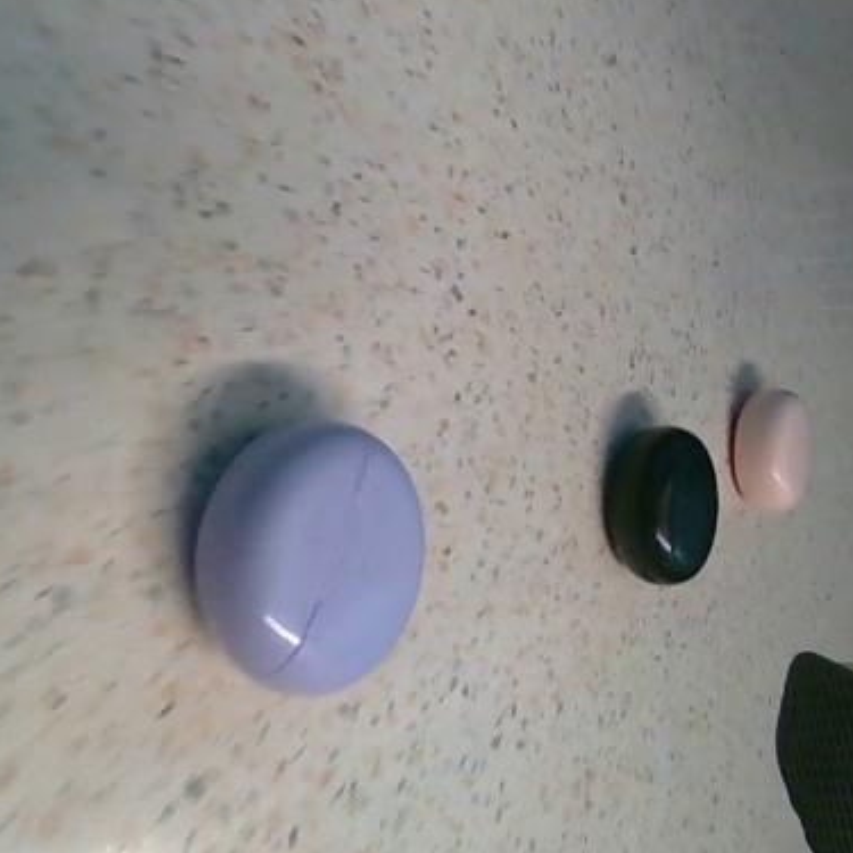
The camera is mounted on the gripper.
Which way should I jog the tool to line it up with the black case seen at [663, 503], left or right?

I'm going with right.

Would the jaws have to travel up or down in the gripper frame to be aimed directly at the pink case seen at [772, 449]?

To aim directly at the pink case seen at [772, 449], the end effector must shift, in its own frame, down.

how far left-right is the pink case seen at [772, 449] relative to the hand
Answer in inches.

6.3 inches right, approximately.

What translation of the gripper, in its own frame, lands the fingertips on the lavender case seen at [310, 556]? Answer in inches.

Move the gripper 0.3 inches left, 0.8 inches down and 2.1 inches forward.

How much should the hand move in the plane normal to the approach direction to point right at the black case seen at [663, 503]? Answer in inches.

The sideways and vertical offset from the gripper's axis to the black case seen at [663, 503] is 3.6 inches right and 3.1 inches down.

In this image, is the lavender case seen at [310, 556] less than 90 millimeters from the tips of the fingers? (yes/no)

Yes.

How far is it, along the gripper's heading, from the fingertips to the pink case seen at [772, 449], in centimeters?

Looks like 22.5 centimeters.

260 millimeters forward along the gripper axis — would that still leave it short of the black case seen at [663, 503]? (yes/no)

No.

